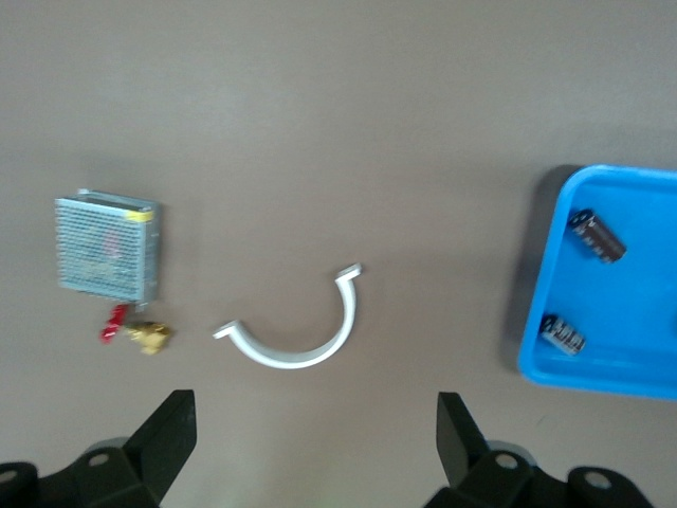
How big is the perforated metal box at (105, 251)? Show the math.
Physical span ≈ 12.3 cm
Opposite edges: (103, 297), (108, 194)
Span in pixels = √((108 - 103)² + (297 - 194)²) = 103 px
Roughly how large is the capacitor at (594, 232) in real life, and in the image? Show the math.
Physical span ≈ 6.9 cm
Opposite edges: (575, 213), (620, 258)
Span in pixels = √((620 - 575)² + (258 - 213)²) = 64 px
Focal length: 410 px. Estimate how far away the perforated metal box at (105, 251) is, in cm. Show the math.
Depth = focal length · physical span / span in pixels = 410 · 12.3 / 103 = 49.0 cm
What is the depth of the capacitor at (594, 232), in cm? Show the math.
Depth = focal length · physical span / span in pixels = 410 · 6.9 / 64 = 44.2 cm
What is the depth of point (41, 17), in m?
0.440
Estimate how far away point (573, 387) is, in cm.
49.7
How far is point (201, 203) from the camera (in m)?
0.489
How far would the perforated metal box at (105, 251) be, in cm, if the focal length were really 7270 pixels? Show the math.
Depth = focal length · physical span / span in pixels = 7270 · 12.3 / 103 = 868.2 cm
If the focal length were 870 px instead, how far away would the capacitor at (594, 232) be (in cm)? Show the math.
Depth = focal length · physical span / span in pixels = 870 · 6.9 / 64 = 93.8 cm
